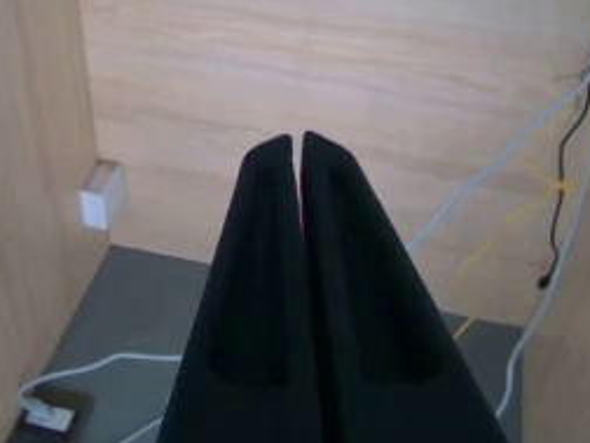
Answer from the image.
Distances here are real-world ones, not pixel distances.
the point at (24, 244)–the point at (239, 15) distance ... 0.415 metres
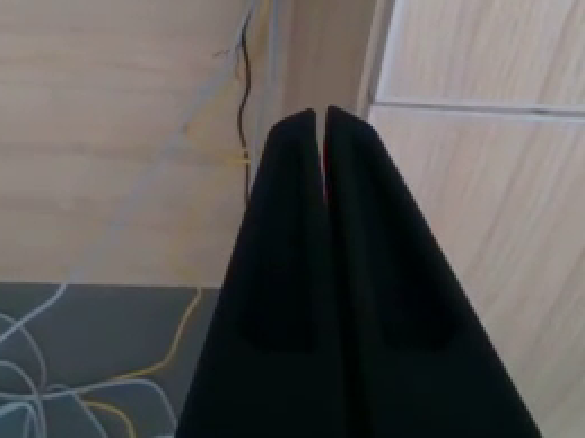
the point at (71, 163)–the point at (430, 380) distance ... 1.041 metres
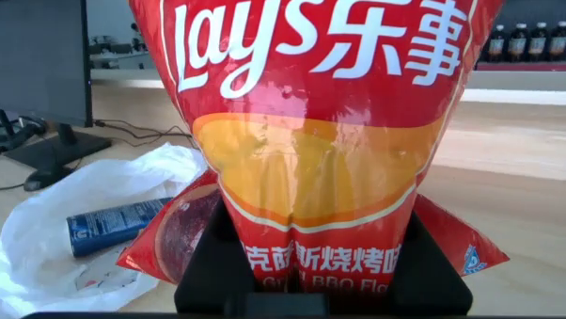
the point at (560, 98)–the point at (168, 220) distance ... 0.473 metres
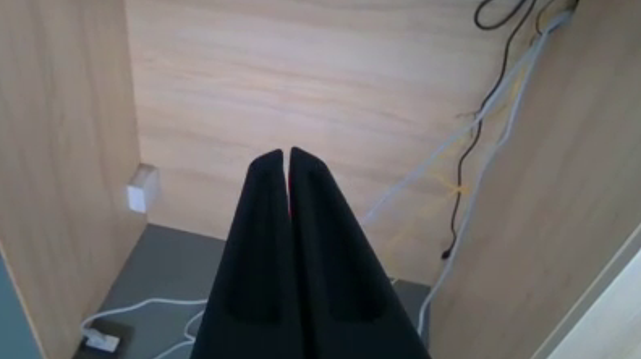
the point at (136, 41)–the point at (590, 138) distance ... 0.757 metres
